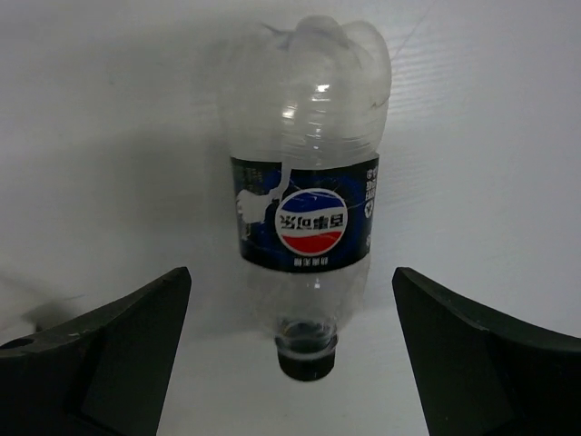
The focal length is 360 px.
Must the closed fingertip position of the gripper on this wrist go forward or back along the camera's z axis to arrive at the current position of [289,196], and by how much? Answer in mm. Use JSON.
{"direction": "back", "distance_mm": 27}

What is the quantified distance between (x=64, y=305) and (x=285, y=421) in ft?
0.49

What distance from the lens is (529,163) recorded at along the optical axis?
7.13 inches

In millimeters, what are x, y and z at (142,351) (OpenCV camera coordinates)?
(-45, 38, 104)

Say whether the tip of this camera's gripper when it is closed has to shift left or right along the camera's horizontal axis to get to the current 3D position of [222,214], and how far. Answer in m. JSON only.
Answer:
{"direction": "left", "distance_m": 0.034}

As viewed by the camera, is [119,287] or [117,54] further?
[119,287]

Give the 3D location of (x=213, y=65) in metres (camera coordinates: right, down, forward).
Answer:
(-0.035, -0.067, 0.155)

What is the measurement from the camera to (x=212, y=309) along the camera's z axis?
197 mm

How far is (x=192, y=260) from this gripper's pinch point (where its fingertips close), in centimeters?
6.3

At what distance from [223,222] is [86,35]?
9.9 centimetres

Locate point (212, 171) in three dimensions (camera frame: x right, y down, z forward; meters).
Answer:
(-0.039, -0.023, 0.171)

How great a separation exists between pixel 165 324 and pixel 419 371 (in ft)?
0.29

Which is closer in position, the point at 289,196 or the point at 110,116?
the point at 289,196

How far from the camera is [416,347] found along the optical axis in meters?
0.12

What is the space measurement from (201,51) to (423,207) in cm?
13.0

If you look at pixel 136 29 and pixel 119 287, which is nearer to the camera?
pixel 136 29

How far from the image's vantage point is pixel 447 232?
191 millimetres

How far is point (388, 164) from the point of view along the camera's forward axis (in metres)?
0.18

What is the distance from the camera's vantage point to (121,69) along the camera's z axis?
152mm

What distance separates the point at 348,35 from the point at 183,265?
136 mm

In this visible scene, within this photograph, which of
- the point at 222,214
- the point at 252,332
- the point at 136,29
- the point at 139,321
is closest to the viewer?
the point at 139,321

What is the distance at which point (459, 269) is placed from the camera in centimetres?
20.0

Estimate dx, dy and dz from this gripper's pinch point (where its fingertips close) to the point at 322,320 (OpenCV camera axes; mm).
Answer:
(14, 20, 7)

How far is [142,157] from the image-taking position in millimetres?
166

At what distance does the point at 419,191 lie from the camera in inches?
7.16

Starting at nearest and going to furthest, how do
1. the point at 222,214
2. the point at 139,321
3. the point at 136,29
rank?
the point at 139,321 → the point at 136,29 → the point at 222,214

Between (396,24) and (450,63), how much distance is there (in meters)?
0.03
